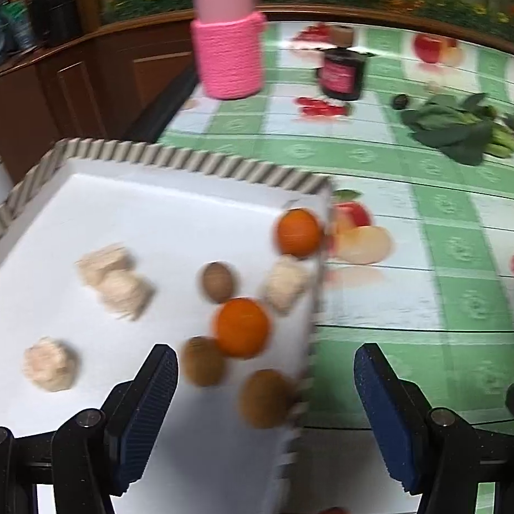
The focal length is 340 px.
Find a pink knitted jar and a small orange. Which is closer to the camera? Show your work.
Pink knitted jar: at (227, 48), depth ≈ 32.2 cm
Small orange: at (240, 321), depth ≈ 16.4 cm
Depths: 16.4 < 32.2
Closer to the camera: small orange
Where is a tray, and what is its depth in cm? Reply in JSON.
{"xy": [181, 208], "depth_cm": 23.9}
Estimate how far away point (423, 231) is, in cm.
23.6
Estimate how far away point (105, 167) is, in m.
0.246
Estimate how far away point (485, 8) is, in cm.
83.1
